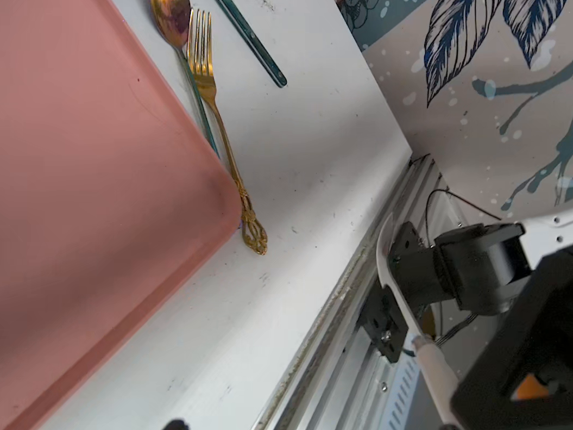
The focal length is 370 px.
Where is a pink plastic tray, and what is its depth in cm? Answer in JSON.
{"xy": [20, 198], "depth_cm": 20.3}
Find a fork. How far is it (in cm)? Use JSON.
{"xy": [201, 43], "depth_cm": 33.3}
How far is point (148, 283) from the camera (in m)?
0.243
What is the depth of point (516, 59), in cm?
57.3
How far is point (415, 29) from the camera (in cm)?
61.3
